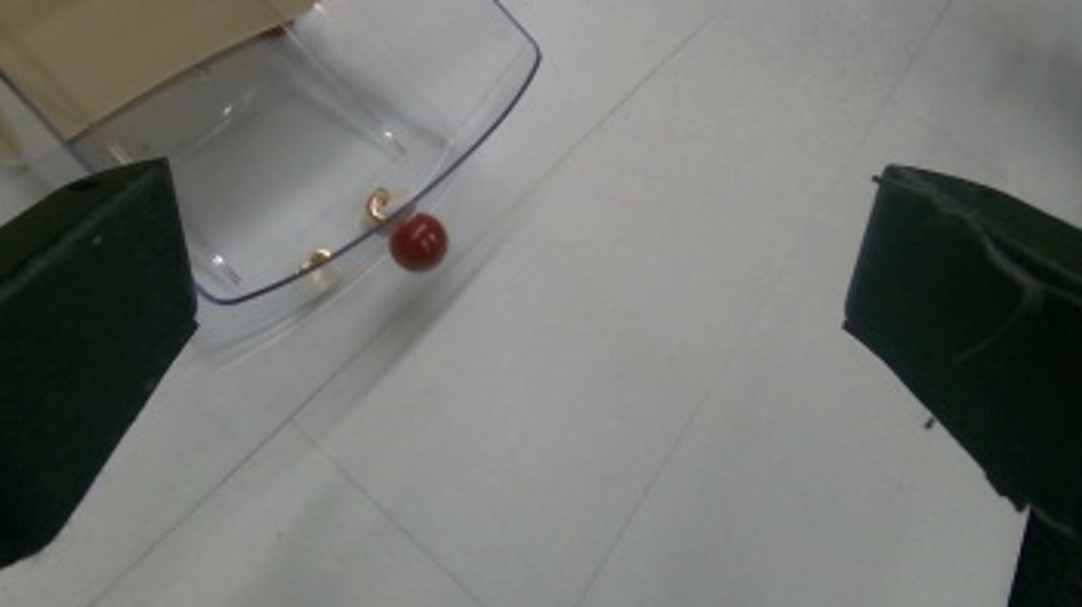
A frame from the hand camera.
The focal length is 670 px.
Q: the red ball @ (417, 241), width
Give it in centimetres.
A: 1.6 centimetres
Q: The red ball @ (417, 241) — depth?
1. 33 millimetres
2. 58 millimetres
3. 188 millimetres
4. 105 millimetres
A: 3
